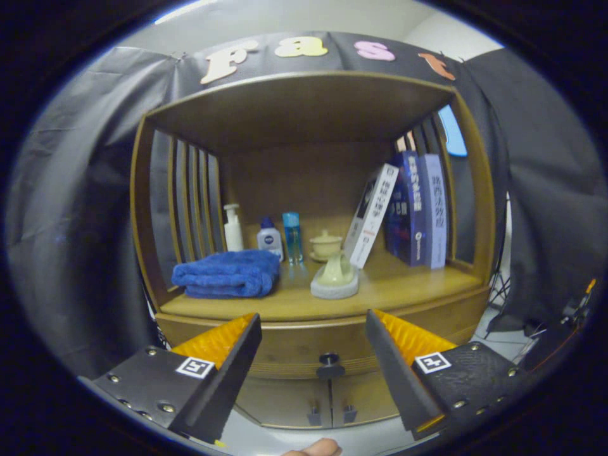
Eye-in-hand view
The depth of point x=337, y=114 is 15 inches.
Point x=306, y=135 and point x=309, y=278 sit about 16 inches from each other.
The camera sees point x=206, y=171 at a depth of 19 inches.
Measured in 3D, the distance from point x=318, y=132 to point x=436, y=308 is 20 inches.
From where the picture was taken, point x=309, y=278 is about 16 inches away.
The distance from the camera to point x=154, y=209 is 24 inches.
